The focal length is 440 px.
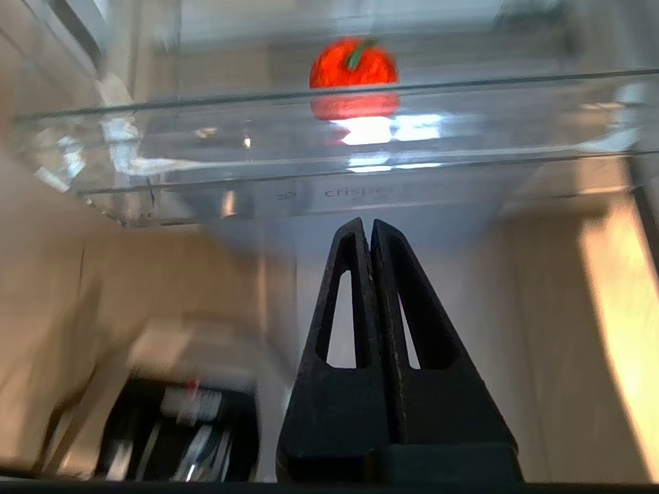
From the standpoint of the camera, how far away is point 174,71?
0.487 m

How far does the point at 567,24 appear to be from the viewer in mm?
481

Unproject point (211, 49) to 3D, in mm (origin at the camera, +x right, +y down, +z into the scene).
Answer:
(-128, -216, 492)

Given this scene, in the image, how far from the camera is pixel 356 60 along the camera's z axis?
1.141 ft

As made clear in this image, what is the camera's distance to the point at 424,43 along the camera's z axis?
0.486 metres

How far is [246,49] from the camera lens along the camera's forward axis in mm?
491

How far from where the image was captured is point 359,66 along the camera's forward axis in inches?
13.78

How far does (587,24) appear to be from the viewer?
44.7 centimetres

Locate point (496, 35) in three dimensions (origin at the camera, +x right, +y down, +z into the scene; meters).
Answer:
(0.181, -0.229, 0.484)

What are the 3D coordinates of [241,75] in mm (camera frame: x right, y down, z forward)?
(-94, -185, 484)

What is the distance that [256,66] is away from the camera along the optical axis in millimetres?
486

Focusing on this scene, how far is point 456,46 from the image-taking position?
48.3cm
